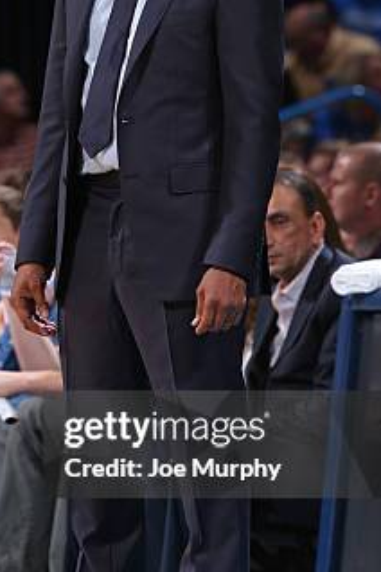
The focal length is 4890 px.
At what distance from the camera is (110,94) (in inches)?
435

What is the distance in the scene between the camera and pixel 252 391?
1437 centimetres

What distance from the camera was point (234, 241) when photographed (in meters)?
10.7

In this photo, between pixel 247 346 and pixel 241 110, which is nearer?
pixel 241 110

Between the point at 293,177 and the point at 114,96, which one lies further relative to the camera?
the point at 293,177

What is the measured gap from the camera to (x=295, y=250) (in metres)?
14.4

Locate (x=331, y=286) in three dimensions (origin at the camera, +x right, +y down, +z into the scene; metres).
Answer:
(0.40, 0.00, 14.03)

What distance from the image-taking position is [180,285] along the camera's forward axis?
10884 millimetres

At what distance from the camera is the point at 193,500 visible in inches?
436

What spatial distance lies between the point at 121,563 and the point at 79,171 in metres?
0.91

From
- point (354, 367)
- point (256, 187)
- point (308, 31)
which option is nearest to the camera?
point (256, 187)

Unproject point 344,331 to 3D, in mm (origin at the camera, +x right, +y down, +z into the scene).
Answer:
(420, 125, 13382)

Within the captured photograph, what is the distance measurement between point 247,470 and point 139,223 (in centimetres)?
95

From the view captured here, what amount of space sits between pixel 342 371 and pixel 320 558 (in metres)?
0.51

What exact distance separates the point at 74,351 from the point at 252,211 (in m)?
0.67

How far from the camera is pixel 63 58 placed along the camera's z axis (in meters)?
11.4

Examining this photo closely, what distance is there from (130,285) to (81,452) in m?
0.93

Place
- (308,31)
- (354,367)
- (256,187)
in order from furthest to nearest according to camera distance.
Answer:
(308,31) > (354,367) > (256,187)

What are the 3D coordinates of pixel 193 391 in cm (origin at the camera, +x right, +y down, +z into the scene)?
(1, 24, 1096)

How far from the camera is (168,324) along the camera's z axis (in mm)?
10899

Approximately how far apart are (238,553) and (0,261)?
4218 mm

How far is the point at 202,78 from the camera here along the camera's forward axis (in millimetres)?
11007
